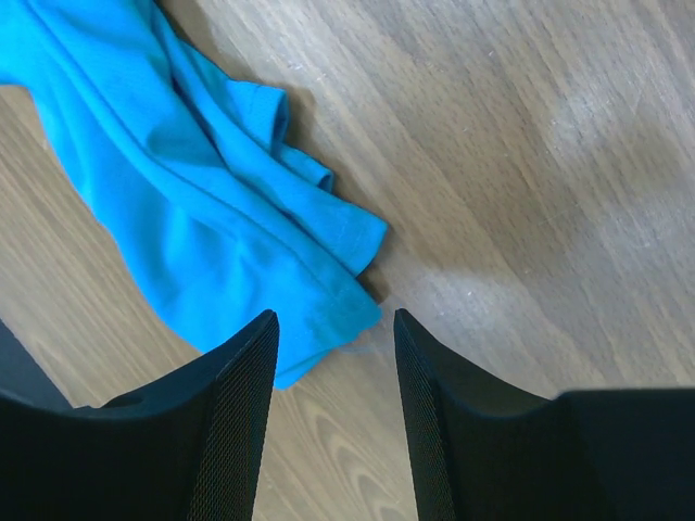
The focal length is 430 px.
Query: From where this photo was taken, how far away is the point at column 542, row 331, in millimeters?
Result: approximately 165 millimeters
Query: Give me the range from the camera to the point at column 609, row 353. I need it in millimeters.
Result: approximately 159 millimeters
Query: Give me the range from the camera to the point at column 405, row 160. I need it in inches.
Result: approximately 6.2 inches
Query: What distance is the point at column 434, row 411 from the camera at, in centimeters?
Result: approximately 8.0 centimeters
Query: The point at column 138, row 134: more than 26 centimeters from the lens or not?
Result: no
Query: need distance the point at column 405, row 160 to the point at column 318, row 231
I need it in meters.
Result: approximately 0.041 meters
